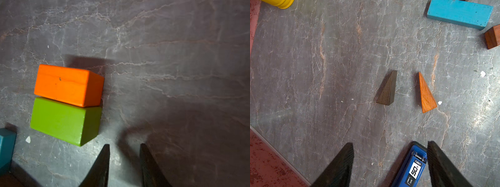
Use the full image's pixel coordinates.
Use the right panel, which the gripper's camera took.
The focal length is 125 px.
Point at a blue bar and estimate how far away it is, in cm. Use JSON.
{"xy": [460, 13], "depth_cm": 19.4}
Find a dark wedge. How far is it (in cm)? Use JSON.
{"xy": [388, 90], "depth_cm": 22.1}
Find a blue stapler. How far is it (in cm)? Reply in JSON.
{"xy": [413, 167], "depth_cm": 20.2}
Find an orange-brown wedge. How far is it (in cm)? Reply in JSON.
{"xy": [426, 94], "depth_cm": 20.0}
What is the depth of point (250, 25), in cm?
39.1
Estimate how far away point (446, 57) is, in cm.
21.6
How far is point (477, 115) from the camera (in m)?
0.204
